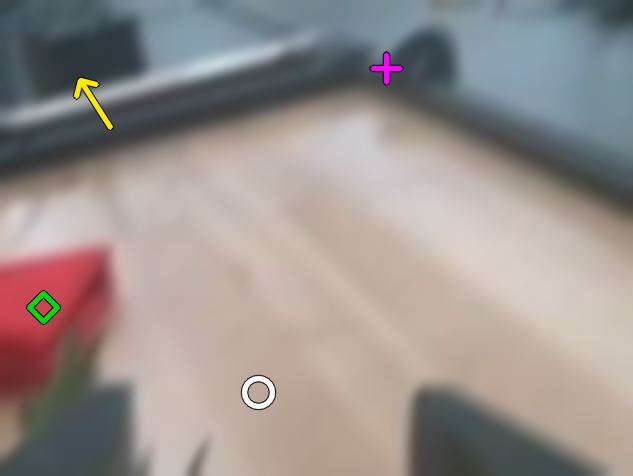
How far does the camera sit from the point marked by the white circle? Around 441 mm.
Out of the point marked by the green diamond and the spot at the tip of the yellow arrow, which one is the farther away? The spot at the tip of the yellow arrow.
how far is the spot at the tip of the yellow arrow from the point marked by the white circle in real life Around 2142 mm.
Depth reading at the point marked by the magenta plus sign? Around 824 mm.
